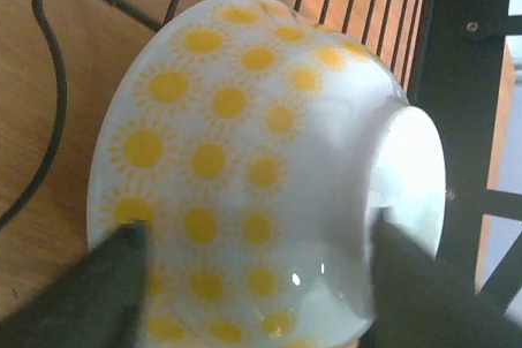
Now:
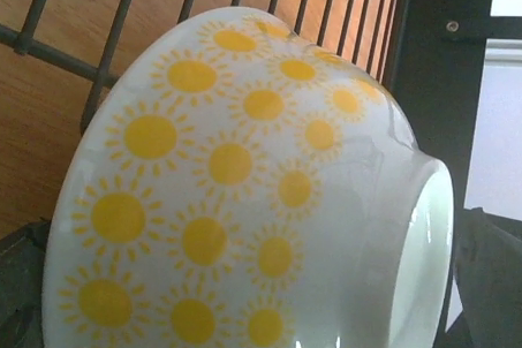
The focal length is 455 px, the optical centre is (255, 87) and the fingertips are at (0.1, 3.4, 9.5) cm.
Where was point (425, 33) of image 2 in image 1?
[448, 35]
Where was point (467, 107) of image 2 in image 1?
[488, 100]
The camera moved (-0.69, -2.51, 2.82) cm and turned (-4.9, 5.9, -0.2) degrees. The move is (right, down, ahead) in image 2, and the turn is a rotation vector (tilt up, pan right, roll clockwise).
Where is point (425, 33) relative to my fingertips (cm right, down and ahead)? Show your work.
Same point in image 1: (448, 35)
Lens distortion: small
With the camera's turn undone = (448, 35) rotated by (4.9, -5.9, 0.2) degrees = (397, -2)
Disparity in y = -2 − 33 = -35 px
Pixels from centre = -2 − 87 = -89 px
Depth = (focal length × move down − pixels from centre × move ahead) ÷ disparity = (455 × (-2.51) − (-89) × 2.82) ÷ (-35) = (-1142.05 − (-250.98)) ÷ (-35) = -891.07 ÷ (-35) = 25.5 cm
Right of the camera = (x − centre x) × depth ÷ focal length = (425 − 255) × 25.5 ÷ 455 = 9.5 cm
Down from the camera = (y − centre y) × depth ÷ focal length = (33 − 87) × 25.5 ÷ 455 = -3.0 cm
Offset = (right, down, depth) − fingertips = (9.5, -3.0, 25.5) − (0.1, 3.4, 9.5) = (9.4, -6.4, 16.0) cm
Between the fingers? no
